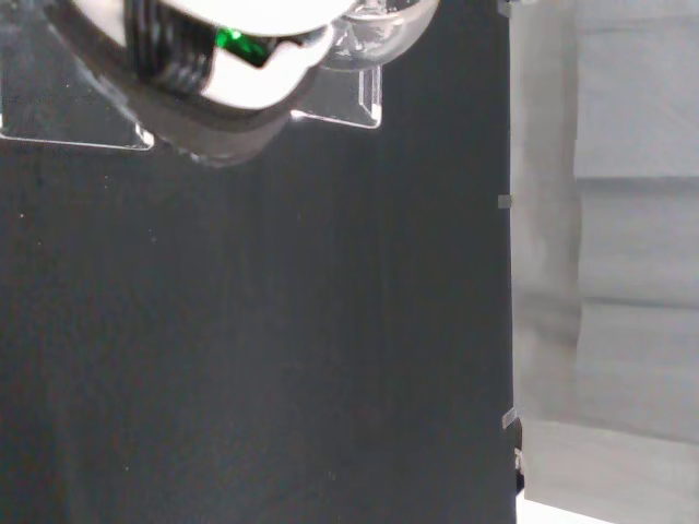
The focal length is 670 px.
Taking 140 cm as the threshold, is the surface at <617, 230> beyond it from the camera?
No
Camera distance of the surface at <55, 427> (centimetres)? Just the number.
36.6
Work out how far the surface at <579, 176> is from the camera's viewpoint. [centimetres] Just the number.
107.9
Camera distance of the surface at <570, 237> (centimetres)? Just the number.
109.7
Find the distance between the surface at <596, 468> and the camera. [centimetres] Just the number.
118.8
